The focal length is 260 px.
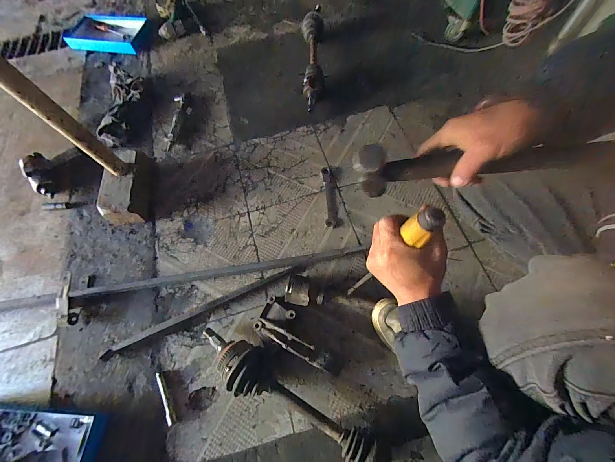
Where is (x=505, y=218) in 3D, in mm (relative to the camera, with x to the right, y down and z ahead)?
(400, -26, 534)

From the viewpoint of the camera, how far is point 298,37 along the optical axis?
130.5cm

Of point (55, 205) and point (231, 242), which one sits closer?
point (231, 242)

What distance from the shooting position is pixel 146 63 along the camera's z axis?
1207 millimetres

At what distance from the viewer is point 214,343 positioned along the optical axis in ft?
2.17

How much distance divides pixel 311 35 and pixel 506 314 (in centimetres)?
132.6

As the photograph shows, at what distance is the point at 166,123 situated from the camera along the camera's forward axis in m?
1.07

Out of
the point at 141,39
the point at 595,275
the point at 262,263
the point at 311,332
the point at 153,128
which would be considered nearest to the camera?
the point at 595,275

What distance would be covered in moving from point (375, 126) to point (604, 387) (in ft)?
3.00

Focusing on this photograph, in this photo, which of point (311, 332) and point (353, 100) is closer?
point (311, 332)

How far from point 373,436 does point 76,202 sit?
113.9 cm

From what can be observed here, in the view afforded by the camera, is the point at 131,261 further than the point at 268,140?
No

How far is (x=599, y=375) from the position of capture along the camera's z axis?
21.2 cm

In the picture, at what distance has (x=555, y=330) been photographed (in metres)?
0.23

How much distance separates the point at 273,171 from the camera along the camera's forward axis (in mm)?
926

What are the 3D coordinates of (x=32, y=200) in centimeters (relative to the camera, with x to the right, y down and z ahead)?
(-95.5, -10.6, 92.1)

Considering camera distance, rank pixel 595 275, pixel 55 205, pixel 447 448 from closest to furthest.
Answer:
pixel 595 275 → pixel 447 448 → pixel 55 205

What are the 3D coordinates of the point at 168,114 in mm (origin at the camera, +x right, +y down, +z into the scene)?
(-569, -476, 1086)

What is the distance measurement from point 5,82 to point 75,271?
19.61 inches

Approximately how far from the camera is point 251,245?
809mm

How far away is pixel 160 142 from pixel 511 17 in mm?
1420

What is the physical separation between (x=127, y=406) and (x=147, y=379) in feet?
0.23

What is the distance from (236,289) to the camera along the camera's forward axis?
73.8cm
